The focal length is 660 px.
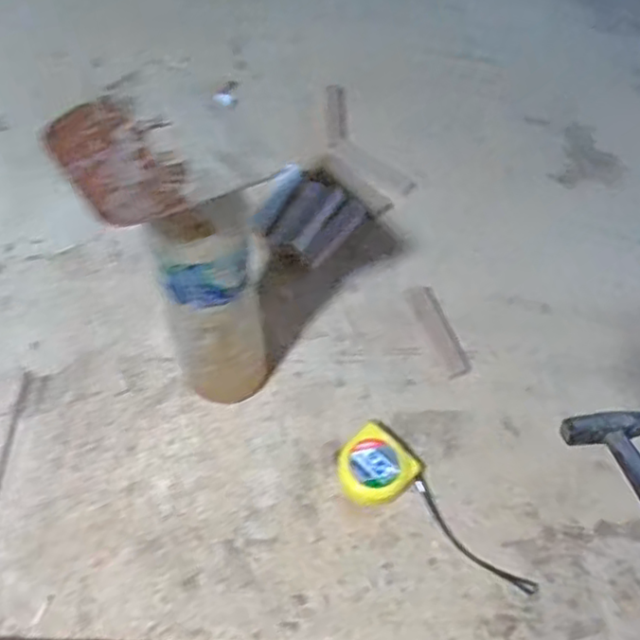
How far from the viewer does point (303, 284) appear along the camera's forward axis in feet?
2.443

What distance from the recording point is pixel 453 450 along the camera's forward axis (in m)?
0.660

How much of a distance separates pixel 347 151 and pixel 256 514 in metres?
0.488

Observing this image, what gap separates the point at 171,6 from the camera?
105.5 cm

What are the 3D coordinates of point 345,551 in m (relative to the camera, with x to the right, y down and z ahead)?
(0.023, 0.211, 0.599)

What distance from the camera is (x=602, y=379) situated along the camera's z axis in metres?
0.706

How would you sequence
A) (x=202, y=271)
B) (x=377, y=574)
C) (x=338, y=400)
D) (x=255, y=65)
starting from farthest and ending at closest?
(x=255, y=65), (x=338, y=400), (x=377, y=574), (x=202, y=271)

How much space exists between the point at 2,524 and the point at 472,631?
435 millimetres

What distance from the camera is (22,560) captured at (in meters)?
0.591

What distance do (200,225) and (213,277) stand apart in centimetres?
5.5

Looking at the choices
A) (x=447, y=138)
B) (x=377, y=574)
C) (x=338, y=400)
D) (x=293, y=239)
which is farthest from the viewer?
(x=447, y=138)

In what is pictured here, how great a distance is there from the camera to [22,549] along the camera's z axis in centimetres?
59.5

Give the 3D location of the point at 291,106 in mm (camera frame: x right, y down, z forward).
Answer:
(-41, -300, 923)

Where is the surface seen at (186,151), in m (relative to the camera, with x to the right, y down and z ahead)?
(-0.084, -0.106, 0.416)

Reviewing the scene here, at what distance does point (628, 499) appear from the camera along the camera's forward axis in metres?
0.610

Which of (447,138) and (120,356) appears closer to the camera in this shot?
(120,356)

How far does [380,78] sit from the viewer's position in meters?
0.923

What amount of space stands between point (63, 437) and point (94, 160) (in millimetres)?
343

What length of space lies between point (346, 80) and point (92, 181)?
0.612 meters

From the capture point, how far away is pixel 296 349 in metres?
0.712

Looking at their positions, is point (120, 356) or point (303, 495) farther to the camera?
point (120, 356)

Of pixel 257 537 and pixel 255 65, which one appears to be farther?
pixel 255 65

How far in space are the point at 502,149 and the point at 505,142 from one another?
12mm
